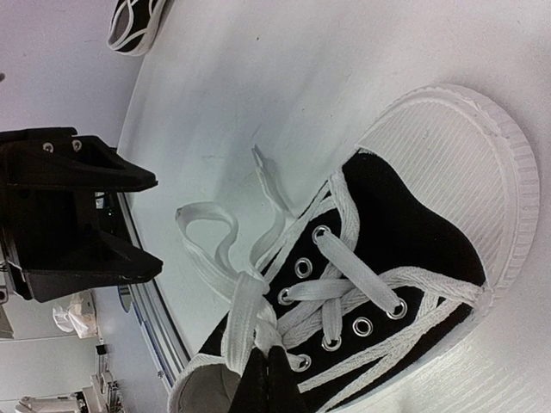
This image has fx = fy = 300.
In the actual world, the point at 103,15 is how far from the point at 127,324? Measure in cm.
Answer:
Roughly 56.6 centimeters.
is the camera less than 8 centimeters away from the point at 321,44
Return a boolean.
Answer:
false
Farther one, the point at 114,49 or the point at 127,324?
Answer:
I think the point at 127,324.
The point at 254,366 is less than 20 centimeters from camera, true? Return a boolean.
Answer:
true
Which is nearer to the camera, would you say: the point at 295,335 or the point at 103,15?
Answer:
It's the point at 295,335.
